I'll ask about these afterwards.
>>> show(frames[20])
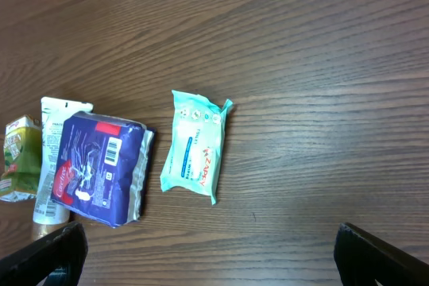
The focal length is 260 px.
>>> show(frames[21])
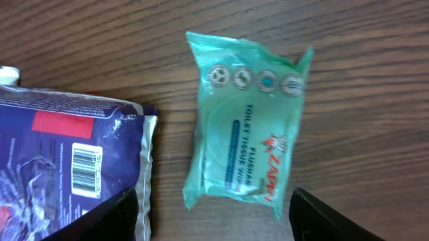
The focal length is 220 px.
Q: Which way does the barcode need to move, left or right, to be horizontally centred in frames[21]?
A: right
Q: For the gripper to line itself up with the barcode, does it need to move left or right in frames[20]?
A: left
